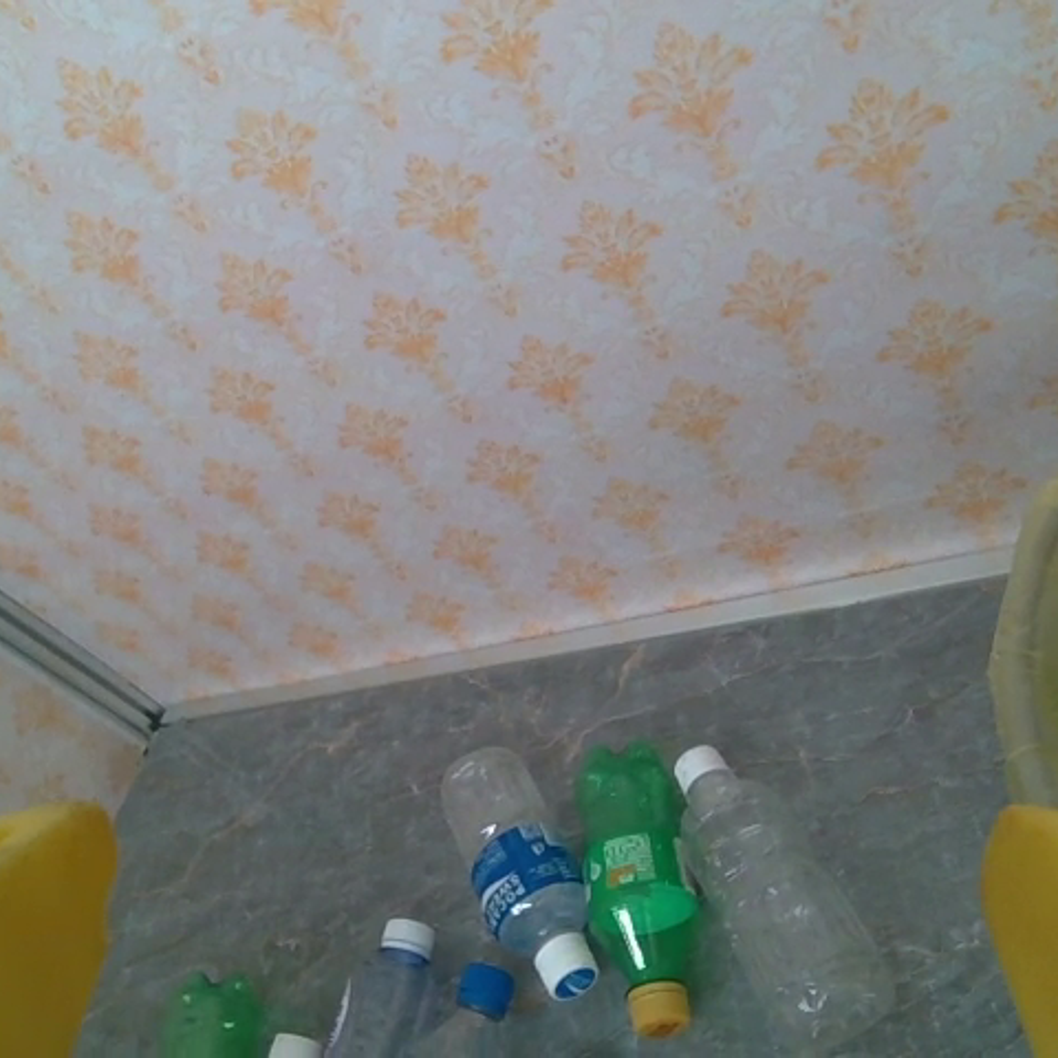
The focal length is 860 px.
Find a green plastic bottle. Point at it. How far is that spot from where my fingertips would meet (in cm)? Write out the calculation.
Where the fingertips would meet: pixel (552, 845), depth ≈ 9.3 cm
Green plastic bottle: pixel (214, 1019), depth ≈ 55.6 cm
Ahead = object depth − fingertip depth = 55.6 − 9.3 = 46.3 cm
Right of the fingertips ≈ -21.8 cm
Down from the fingertips ≈ 28.9 cm
Total distance = √(ahead² + right² + down²) = √(46.3² + (-21.8)² + 28.9²) = 58.8 cm
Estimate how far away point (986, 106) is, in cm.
38.8
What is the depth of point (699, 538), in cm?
62.4
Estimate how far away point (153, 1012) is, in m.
0.65
